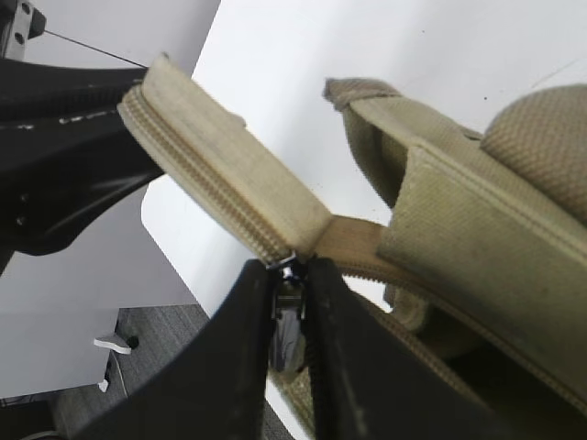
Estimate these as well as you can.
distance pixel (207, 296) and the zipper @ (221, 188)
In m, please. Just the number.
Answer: 0.480
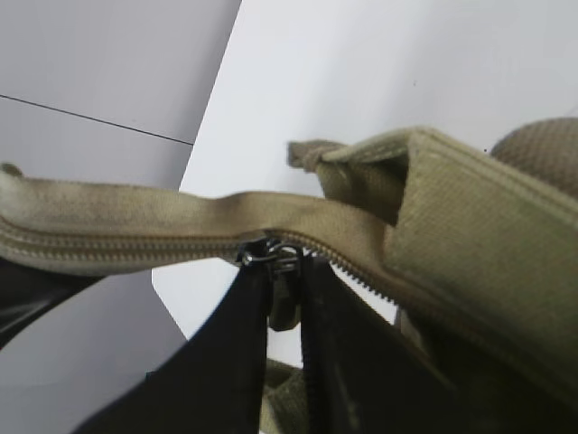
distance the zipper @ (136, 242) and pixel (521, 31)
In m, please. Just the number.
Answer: 0.301
